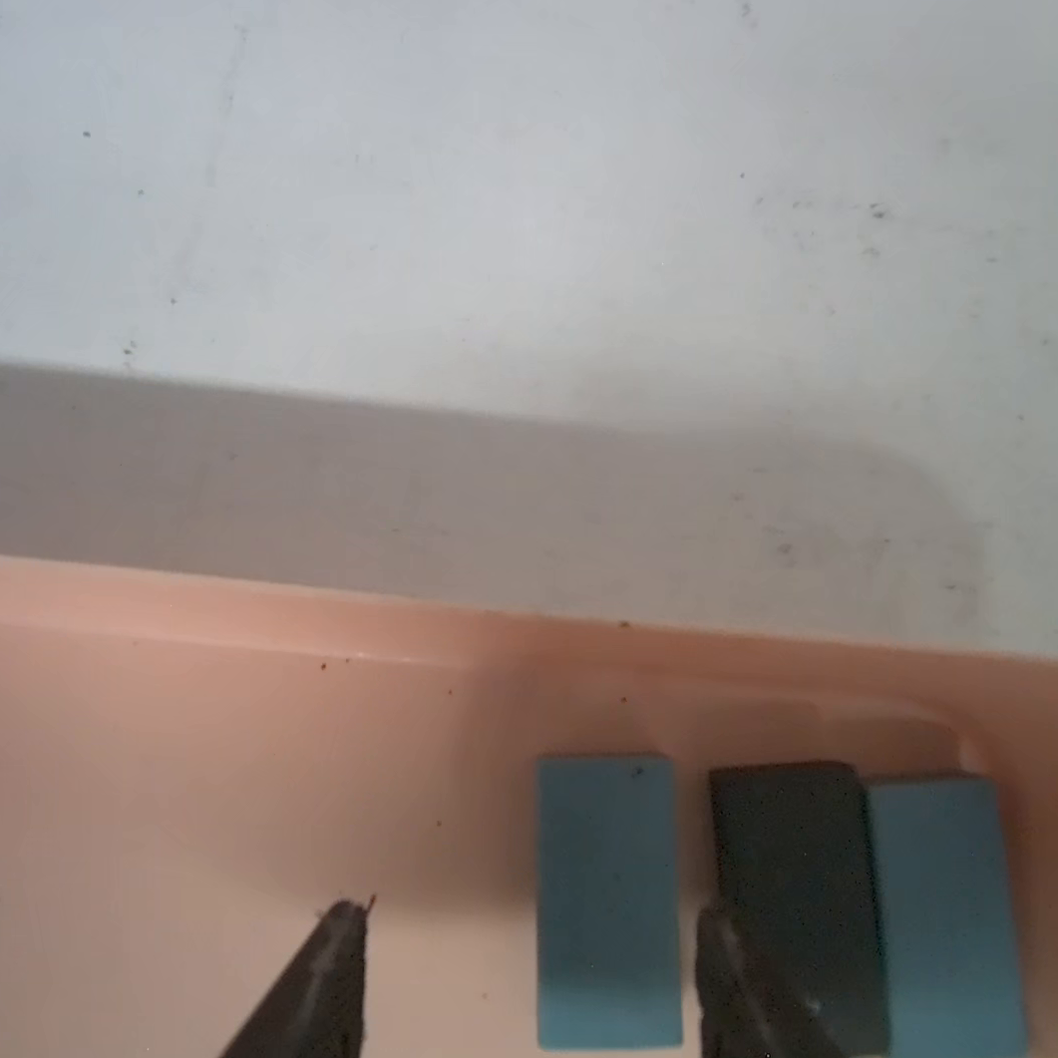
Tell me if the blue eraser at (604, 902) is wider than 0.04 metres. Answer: no
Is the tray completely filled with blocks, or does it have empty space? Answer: It has empty space, mostly on the left side.
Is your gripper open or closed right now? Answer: Your gripper is open, with its two fingers apart.
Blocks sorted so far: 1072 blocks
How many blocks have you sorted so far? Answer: 1072 blocks
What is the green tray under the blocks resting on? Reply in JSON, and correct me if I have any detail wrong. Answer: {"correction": "The tray is pink or peach, not green", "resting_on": "a whitish surface with small dark marks"}
